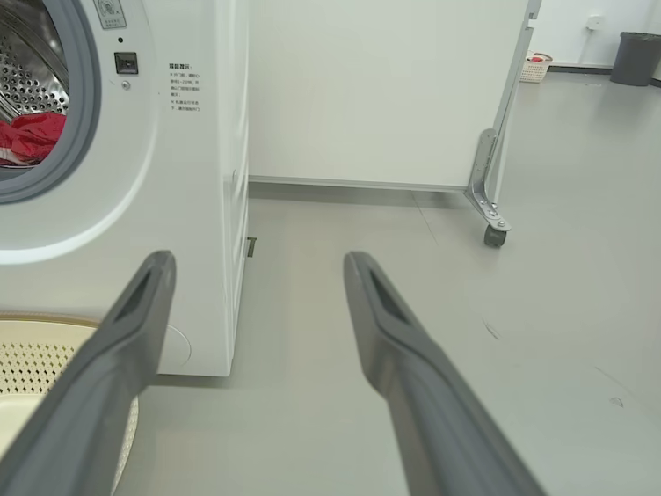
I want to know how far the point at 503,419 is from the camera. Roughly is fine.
Estimated at 26 inches.
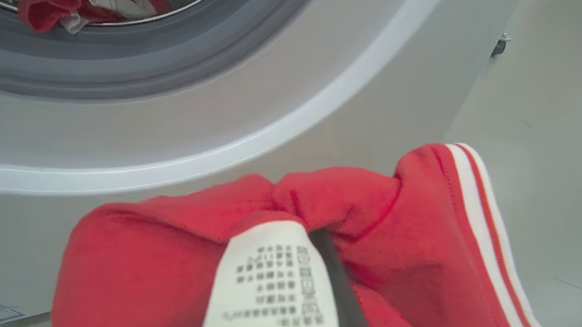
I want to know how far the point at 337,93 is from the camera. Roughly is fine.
Estimated at 10 inches.
